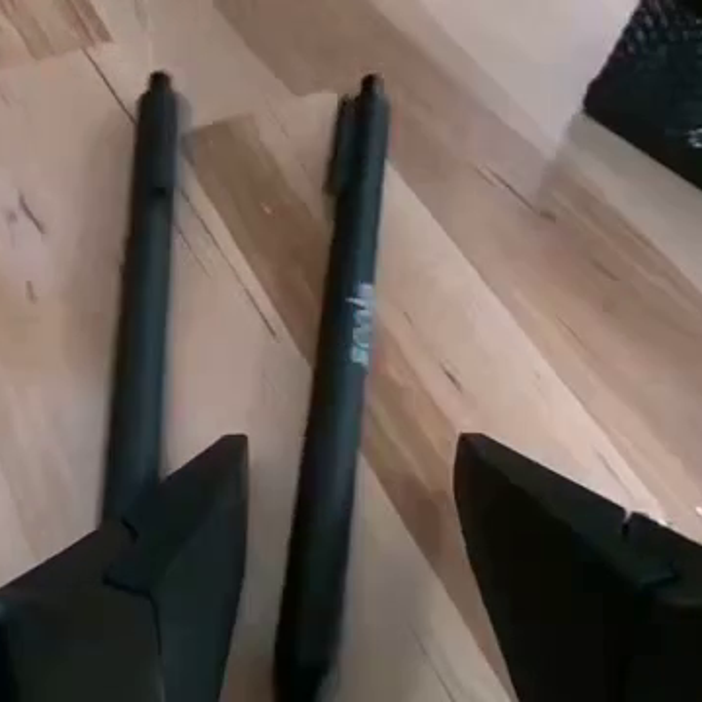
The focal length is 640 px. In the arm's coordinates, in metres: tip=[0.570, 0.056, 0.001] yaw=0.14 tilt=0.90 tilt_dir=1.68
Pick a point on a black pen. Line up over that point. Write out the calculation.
Black pen: at (314, 587)
Where the gripper would land: (362, 462)
Gap right in the image ≈ -0.009 m
Gap up in the image ≈ -0.021 m
Image right, in the arm's axes = (cos(yaw), sin(yaw)) = (cos(0.14), sin(0.14)) = (0.990, 0.140)
Image up, in the arm's axes = (-sin(yaw), cos(yaw)) = (-0.140, 0.990)
Move = gap right × image right + gap up × image up = -0.009 × (0.990, 0.140) + (-0.021) × (-0.140, 0.990) = (-0.006, -0.022) m
Target = tip + move = (0.570, 0.056) + (-0.006, -0.022) = (0.564, 0.034) m
Length of the move = √((-0.006)² + (-0.022)²) = 0.023 m
Already lined up (within 0.02 m)? 0.023 ≥ 0.02, so no
